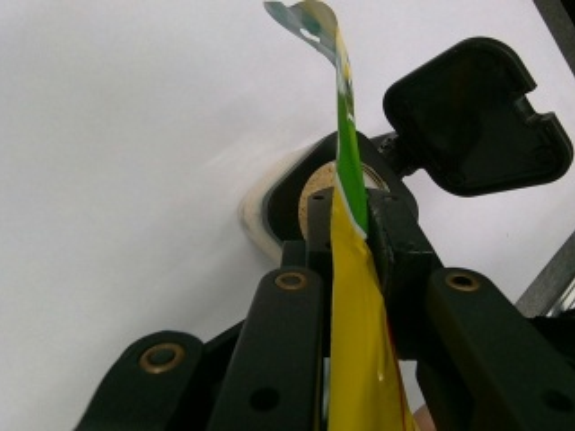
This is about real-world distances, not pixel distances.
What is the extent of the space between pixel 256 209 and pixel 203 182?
0.040m

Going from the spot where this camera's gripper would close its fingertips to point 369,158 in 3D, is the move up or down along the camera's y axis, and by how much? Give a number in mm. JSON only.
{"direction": "up", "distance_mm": 33}

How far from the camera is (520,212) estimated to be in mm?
350

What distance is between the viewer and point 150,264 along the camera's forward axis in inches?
10.01

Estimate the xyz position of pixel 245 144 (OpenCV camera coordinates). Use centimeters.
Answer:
(-2.9, -4.9, 27.3)

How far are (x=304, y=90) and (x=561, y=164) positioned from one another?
0.180 metres

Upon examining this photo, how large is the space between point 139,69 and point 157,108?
0.026 m

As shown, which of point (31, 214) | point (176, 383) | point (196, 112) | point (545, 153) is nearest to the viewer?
point (176, 383)

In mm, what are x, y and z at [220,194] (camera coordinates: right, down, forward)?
(-45, -14, 268)

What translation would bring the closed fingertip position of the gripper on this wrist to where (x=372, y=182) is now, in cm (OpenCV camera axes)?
(3.0, -2.1, 10.4)

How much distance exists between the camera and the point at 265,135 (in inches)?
10.91

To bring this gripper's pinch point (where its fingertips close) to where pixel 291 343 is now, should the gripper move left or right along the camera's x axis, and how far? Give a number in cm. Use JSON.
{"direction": "left", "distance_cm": 1.6}

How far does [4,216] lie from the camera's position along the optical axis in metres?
0.231

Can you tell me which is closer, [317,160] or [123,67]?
[317,160]

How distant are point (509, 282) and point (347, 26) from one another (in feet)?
0.874

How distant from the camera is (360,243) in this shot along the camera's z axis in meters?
0.090

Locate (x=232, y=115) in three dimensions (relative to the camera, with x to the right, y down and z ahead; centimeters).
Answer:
(-3.7, -6.8, 27.0)

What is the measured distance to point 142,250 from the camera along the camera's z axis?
0.830 ft

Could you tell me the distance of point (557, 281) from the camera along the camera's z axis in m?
1.276

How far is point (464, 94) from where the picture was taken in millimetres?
164

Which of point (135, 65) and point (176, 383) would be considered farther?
point (135, 65)

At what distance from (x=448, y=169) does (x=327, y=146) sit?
65 millimetres

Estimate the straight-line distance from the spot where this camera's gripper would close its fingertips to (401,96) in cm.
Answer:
10.6

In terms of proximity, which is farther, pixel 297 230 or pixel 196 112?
pixel 196 112

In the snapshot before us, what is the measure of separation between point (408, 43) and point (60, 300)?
31.1 centimetres

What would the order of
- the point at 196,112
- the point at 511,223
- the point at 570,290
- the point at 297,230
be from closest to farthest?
the point at 297,230 < the point at 196,112 < the point at 511,223 < the point at 570,290

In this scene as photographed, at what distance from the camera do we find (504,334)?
0.191 feet
